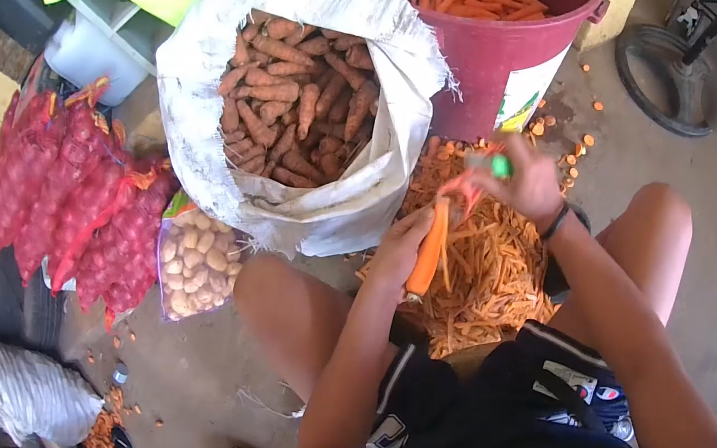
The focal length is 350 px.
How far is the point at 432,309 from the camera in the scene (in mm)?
758

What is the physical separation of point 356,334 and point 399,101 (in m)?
0.327

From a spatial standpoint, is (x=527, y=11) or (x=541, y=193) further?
(x=527, y=11)

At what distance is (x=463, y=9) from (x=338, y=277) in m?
0.813

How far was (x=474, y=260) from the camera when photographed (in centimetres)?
63.6

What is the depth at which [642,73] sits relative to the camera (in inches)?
31.63

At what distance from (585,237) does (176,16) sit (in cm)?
103.4

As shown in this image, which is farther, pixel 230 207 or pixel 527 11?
pixel 527 11

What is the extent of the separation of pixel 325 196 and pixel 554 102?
78.9 centimetres

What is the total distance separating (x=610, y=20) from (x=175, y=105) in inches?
49.19

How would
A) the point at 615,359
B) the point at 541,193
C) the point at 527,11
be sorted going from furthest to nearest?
1. the point at 527,11
2. the point at 541,193
3. the point at 615,359

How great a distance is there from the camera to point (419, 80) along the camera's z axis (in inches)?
20.23

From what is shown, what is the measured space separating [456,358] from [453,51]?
517mm

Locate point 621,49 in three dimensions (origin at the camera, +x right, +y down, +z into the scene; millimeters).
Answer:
(908, -639, 842)

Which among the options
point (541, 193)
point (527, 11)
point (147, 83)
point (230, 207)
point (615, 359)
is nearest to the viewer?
point (615, 359)

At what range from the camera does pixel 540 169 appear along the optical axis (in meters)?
0.373

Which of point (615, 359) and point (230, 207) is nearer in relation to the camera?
point (615, 359)

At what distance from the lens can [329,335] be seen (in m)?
0.459

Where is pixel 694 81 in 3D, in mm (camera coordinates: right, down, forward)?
(1206, -535, 718)

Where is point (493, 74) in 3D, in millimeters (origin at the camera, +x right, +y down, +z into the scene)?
(231, -268, 536)

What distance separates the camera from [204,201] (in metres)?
0.541

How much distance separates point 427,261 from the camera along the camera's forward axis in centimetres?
42.4

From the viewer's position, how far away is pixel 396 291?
42.0cm
